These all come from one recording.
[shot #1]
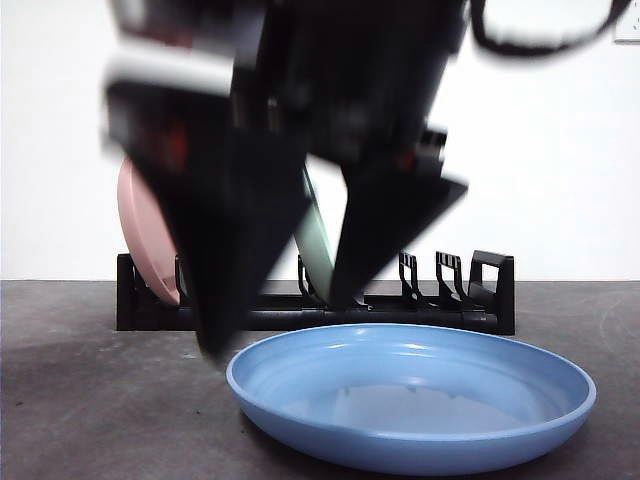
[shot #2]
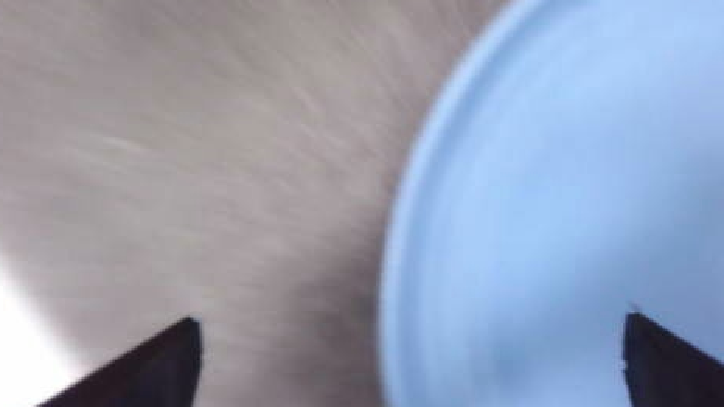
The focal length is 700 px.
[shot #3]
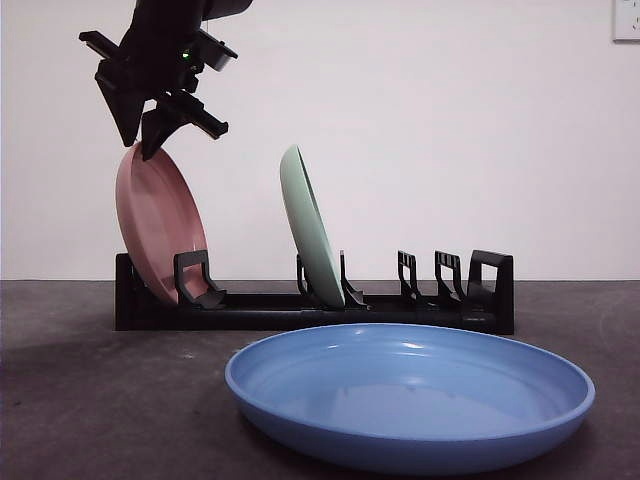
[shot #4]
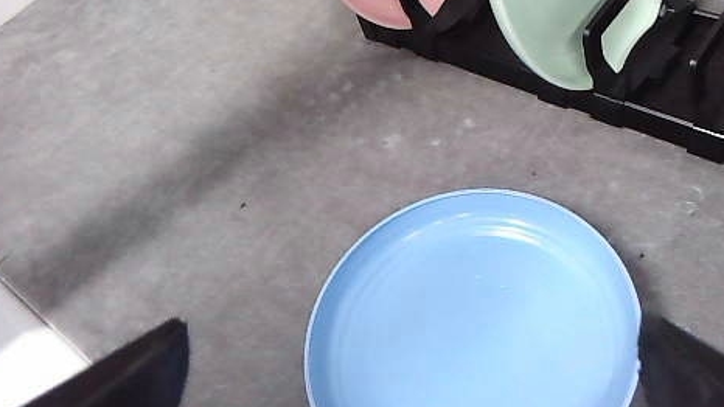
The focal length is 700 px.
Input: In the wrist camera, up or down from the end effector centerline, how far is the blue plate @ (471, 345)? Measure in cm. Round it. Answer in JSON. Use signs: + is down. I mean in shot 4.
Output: {"down_cm": 18}
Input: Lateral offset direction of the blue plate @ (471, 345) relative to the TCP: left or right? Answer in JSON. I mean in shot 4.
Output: {"value": "right"}
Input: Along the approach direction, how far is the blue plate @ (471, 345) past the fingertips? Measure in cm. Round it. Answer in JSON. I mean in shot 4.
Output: {"value_cm": 25}
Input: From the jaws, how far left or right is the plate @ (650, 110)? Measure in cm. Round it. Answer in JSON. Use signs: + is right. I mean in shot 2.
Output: {"right_cm": 6}
